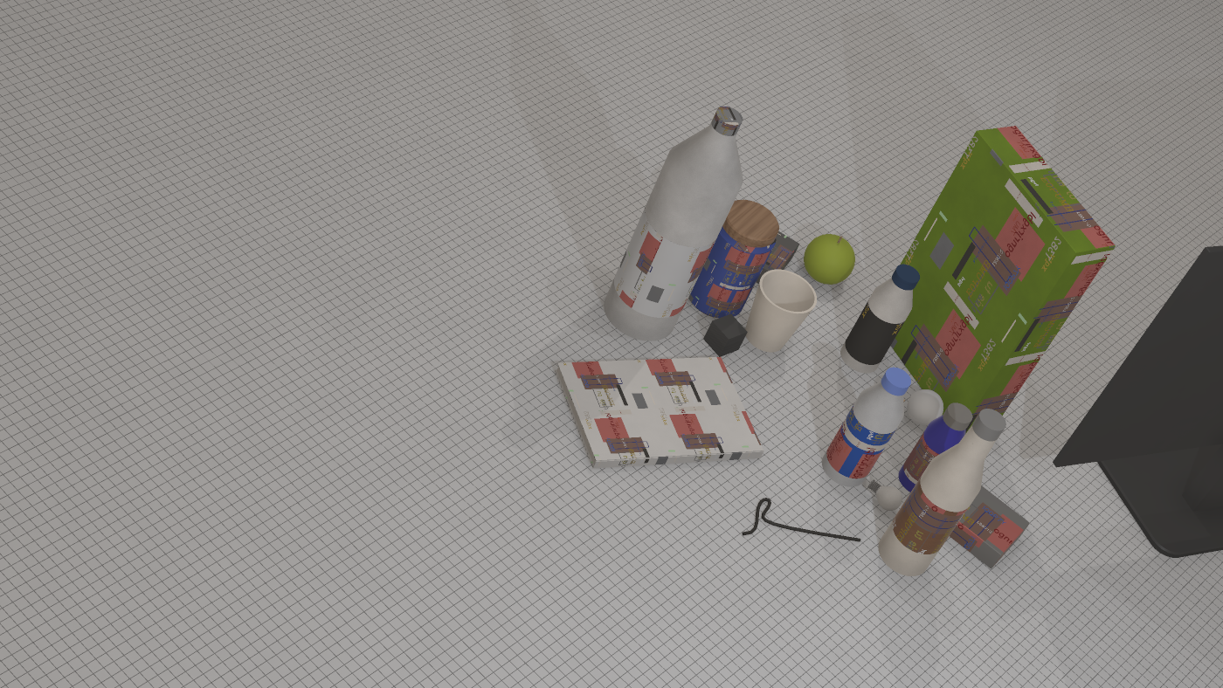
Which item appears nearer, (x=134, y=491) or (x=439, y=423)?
(x=134, y=491)

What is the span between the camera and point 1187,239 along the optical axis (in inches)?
111.53

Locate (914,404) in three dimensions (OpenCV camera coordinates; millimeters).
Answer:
(355, 71, 2373)

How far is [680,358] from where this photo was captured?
7.641ft

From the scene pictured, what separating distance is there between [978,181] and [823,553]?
0.464 meters

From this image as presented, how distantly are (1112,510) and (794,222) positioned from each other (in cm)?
53.9

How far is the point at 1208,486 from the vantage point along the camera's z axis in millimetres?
2399

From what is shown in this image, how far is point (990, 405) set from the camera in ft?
7.803

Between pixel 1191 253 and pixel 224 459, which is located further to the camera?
pixel 1191 253

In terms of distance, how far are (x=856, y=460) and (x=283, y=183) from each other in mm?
731

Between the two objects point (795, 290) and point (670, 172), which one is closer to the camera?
point (670, 172)

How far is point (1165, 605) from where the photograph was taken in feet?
7.591

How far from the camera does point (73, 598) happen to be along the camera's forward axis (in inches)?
73.73

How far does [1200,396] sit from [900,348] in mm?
371

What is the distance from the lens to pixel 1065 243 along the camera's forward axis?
220.1cm

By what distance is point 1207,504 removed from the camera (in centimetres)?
242.5

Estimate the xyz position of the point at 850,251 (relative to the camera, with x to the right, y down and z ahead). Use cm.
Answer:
(29.4, -11.4, 249.2)
